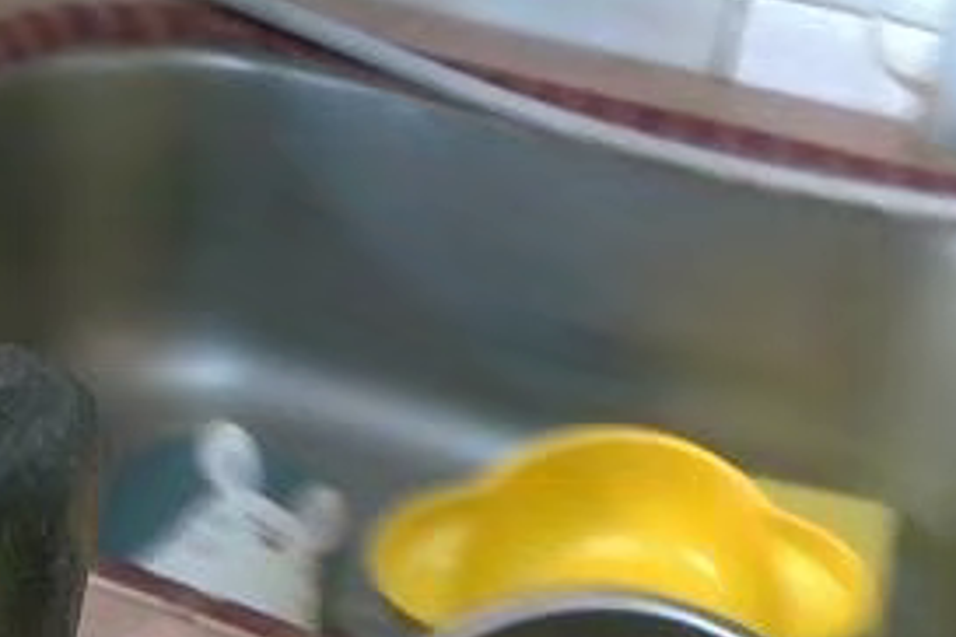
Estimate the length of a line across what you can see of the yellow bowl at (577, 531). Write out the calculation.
Physical size ≈ 14.6 cm
Edge pixels: (392, 513), (863, 560)
Size in the image = √((863 - 392)² + (560 - 513)²) = 473 px
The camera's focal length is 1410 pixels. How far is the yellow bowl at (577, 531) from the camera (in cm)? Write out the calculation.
Depth = focal length × physical size / size in the image = 1410 × 14.6 / 473 = 43.5 cm
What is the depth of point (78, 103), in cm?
53.2
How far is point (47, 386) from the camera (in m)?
0.093
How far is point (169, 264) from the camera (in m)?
0.571
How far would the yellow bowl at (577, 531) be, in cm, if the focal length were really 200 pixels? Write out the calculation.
Depth = focal length × physical size / size in the image = 200 × 14.6 / 473 = 6.2 cm
